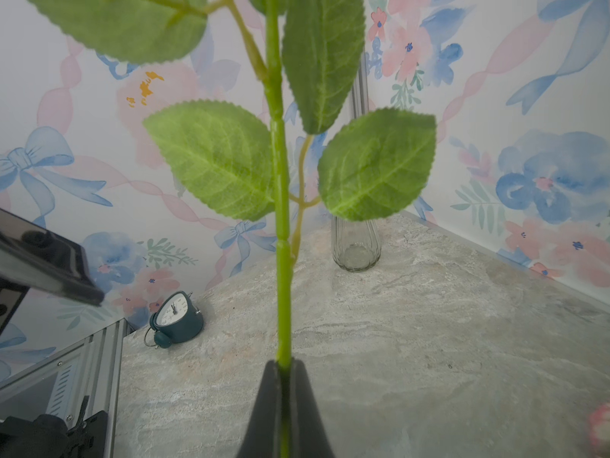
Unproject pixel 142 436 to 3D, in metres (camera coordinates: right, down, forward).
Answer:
(-0.251, 0.300, 0.374)

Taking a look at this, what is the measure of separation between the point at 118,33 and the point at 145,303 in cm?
66.0

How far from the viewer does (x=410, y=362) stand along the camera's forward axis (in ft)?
1.283

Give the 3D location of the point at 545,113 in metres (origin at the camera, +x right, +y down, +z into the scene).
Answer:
(0.337, -0.153, 0.391)

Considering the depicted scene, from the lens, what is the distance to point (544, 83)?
0.379m

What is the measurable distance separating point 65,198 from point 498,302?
763mm

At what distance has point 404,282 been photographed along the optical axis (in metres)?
0.504

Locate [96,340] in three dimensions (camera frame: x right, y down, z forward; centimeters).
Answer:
(-47.4, 23.6, 54.3)

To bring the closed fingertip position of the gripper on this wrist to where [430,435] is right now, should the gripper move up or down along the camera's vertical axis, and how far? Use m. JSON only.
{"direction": "down", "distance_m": 0.182}

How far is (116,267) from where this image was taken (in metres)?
0.525

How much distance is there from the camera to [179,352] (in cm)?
47.9

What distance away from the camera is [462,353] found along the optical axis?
1.270ft

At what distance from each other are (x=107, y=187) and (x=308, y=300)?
437 millimetres

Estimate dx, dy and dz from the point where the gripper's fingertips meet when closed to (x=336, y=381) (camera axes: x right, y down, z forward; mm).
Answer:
(53, 163, 293)

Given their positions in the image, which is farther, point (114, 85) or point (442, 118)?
point (442, 118)

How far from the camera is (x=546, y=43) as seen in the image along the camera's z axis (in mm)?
362

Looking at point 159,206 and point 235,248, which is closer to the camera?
point 159,206

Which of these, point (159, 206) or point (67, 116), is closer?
point (67, 116)

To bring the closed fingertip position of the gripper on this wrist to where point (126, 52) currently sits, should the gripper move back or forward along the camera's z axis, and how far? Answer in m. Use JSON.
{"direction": "back", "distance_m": 0.021}

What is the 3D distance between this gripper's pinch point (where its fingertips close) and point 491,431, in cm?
35.8

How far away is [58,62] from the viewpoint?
0.361 m

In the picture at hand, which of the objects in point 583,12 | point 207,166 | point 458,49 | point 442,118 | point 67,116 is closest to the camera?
point 207,166

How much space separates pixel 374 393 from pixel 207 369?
279mm

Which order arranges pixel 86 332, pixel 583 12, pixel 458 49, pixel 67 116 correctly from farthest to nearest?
pixel 86 332
pixel 458 49
pixel 67 116
pixel 583 12

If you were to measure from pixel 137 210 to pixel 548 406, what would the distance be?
2.278ft

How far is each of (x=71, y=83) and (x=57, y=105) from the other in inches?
1.60

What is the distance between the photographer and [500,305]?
0.433 meters
